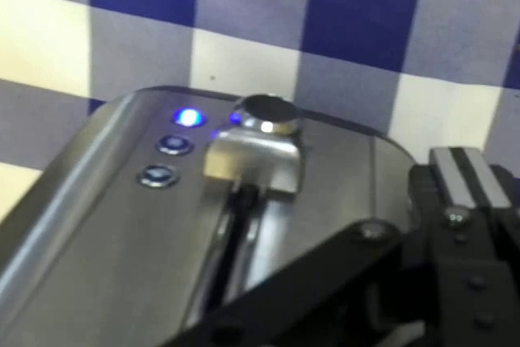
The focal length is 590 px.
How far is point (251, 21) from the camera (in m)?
0.244
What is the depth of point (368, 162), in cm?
22.3
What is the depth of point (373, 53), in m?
0.248
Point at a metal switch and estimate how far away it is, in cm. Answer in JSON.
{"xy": [256, 158], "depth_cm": 19.5}
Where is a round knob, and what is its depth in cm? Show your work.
Location: (269, 112)
Opposite edges: (234, 105), (300, 122)
Apparent size = sqrt((300 - 234)^2 + (122 - 105)^2) = 68 px
Real size: about 2.5 cm
Depth = focal length * real size / apparent size = 590 * 2.5 / 68 = 21.7 cm
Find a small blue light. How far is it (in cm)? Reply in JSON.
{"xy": [188, 117], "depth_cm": 22.2}
